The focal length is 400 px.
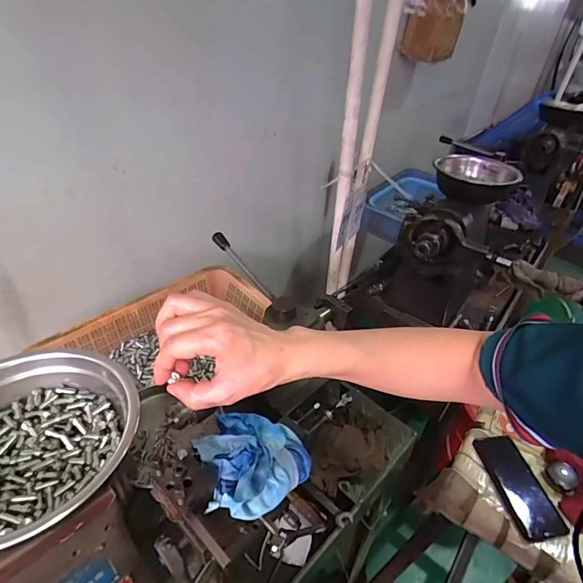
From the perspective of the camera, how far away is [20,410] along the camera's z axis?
1.191 ft

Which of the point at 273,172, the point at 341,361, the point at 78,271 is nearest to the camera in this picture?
the point at 341,361

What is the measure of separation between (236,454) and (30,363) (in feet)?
0.71

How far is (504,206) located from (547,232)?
0.15 metres

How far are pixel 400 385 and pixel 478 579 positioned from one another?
1.13 metres

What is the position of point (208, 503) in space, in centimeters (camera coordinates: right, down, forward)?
(-8.2, 20.8, 38.9)

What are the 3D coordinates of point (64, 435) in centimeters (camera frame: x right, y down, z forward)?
(-20.4, 12.9, 35.7)

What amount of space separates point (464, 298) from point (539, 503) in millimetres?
593

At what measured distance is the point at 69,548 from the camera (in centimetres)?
34.8

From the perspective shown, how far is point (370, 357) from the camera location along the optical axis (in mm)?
351

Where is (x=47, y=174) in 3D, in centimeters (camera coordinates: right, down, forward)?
(-39.7, -19.0, 64.4)

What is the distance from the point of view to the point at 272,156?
1.07 meters

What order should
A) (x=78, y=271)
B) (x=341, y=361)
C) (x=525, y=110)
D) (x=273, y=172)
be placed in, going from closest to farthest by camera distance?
1. (x=341, y=361)
2. (x=78, y=271)
3. (x=273, y=172)
4. (x=525, y=110)

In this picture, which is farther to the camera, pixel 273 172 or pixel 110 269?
pixel 273 172

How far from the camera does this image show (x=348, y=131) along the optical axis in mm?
673

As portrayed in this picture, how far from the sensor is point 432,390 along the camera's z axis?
1.252 ft

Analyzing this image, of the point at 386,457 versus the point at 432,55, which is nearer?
the point at 386,457

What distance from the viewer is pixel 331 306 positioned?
62.3cm

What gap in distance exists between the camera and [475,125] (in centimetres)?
203.6

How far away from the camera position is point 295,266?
4.604 ft

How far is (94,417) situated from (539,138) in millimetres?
1660

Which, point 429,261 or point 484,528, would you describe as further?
point 429,261

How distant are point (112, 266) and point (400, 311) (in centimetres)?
67.8
